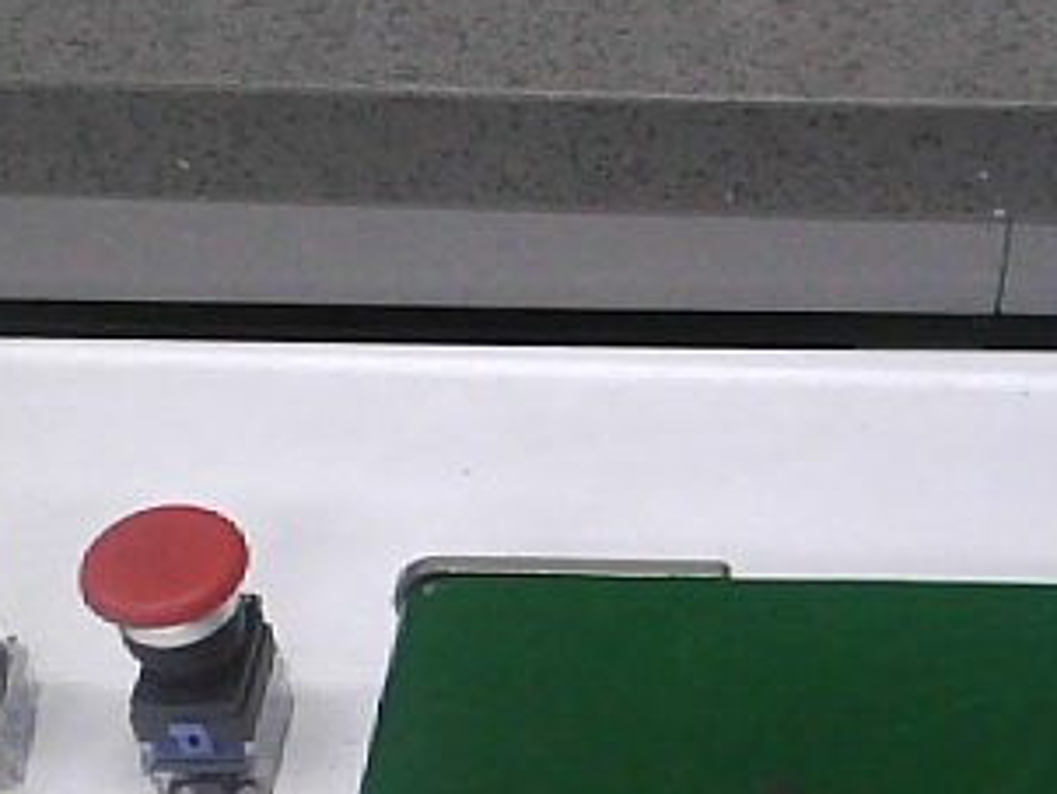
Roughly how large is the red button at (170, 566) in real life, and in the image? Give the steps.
Real size ≈ 3.8 cm
Edge pixels: (82, 566), (246, 566)
Size in pixels = 246 - 82 = 164 px
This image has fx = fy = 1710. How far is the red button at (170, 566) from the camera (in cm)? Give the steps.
Depth = focal length × real size / size in pixels = 1710 × 3.8 / 164 = 39.6 cm
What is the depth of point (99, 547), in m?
0.407
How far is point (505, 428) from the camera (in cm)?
54.6
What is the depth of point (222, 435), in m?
0.542
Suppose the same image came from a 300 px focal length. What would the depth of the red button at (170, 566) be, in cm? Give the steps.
Depth = focal length × real size / size in pixels = 300 × 3.8 / 164 = 7.0 cm
